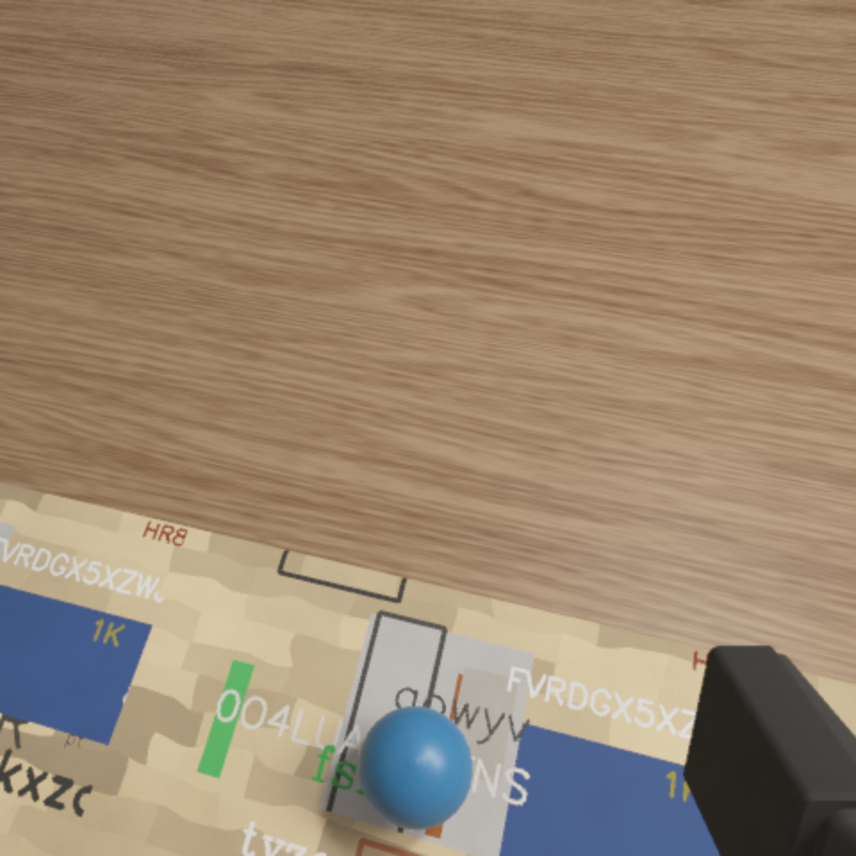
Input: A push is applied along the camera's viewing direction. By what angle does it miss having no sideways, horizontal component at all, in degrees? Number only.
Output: 26
